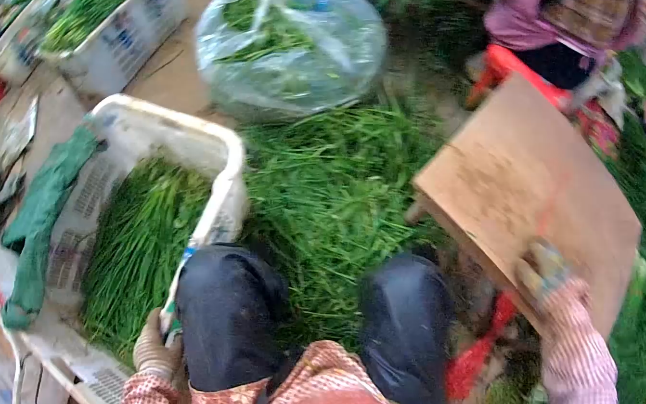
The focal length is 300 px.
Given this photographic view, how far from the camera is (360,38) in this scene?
68.9cm

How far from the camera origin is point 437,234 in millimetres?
837

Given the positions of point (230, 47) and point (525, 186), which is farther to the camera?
point (230, 47)

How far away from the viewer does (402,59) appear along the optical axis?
104.8 cm

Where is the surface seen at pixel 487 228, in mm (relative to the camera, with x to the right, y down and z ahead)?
(282, 44, 451)

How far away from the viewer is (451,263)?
83.0 centimetres

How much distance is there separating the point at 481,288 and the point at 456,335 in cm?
16.5

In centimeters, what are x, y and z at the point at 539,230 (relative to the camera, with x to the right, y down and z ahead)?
(41.9, 5.3, 46.0)

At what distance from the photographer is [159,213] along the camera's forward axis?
0.733 metres

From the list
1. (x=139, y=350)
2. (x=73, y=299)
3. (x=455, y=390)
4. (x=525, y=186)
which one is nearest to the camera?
(x=139, y=350)

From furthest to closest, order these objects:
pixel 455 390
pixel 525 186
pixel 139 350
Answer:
pixel 455 390, pixel 525 186, pixel 139 350

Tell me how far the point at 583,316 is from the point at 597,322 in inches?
12.77

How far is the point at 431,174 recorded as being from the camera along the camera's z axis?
1.537ft

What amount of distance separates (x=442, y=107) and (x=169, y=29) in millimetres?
1257

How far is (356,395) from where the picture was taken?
31.4 cm

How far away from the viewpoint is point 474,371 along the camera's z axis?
697mm

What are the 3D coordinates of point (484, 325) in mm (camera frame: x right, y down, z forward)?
(507, 384, 769)

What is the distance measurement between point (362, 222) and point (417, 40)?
2.781 feet

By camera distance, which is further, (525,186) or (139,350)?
(525,186)

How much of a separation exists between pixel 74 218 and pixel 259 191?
21.85 inches

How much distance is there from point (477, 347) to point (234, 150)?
2.810 feet

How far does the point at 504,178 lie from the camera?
481mm

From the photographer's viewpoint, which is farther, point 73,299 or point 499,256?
point 73,299
